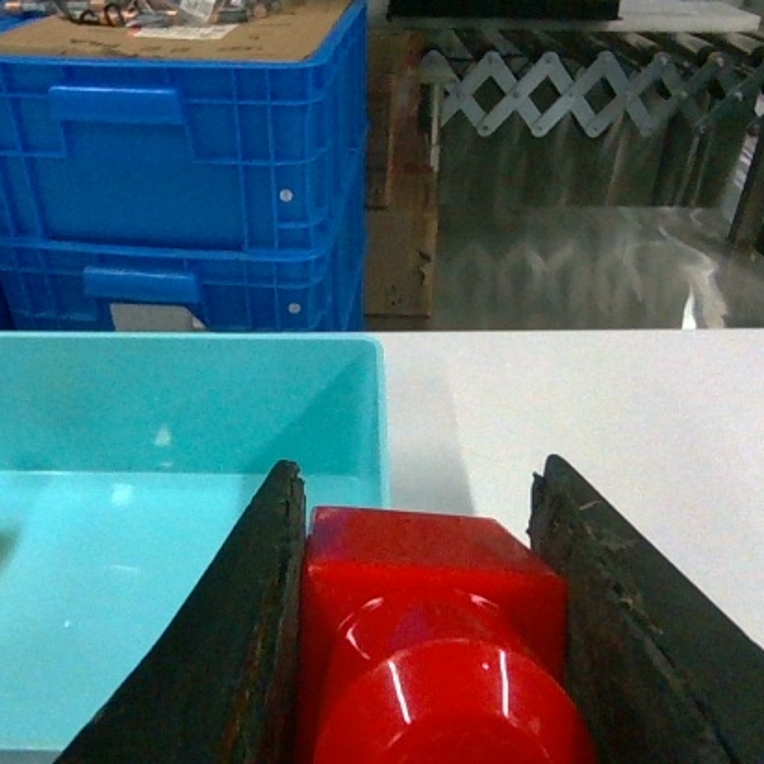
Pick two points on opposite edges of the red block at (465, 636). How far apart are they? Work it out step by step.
Physical size ≈ 3.0 cm
Opposite edges: (301, 636), (564, 636)
Size in the image = 564 − 301 = 263 px
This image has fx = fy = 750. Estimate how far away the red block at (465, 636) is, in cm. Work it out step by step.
Depth = focal length × physical size ÷ size in the image = 750 × 3.0 ÷ 263 = 8.6 cm
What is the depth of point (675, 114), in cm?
151.1
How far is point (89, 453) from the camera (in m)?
0.465
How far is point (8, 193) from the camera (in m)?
0.643
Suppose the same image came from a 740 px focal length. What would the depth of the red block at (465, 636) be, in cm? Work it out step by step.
Depth = focal length × physical size ÷ size in the image = 740 × 3.0 ÷ 263 = 8.4 cm
